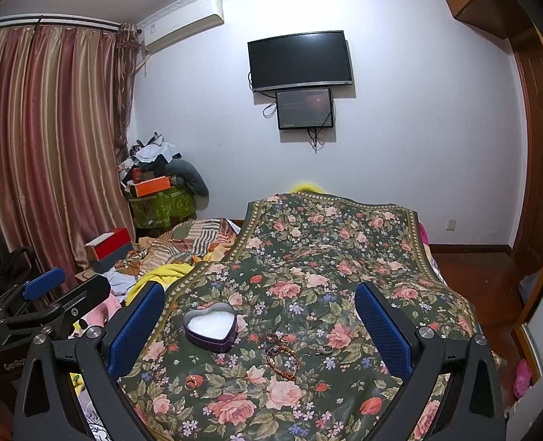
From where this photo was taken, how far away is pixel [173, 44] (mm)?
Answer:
It's roughly 1510mm from the lens.
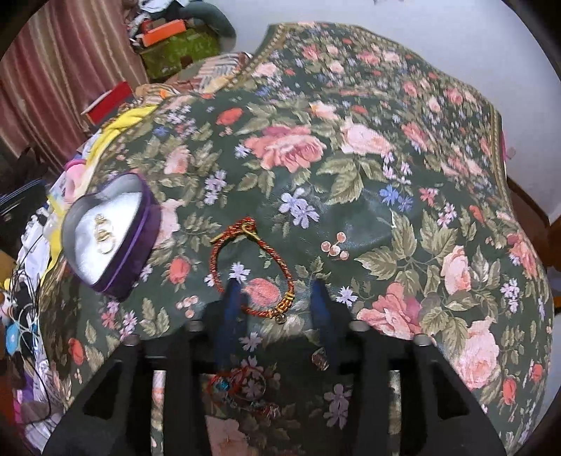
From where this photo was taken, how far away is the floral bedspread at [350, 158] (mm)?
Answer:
It's roughly 156mm from the lens.
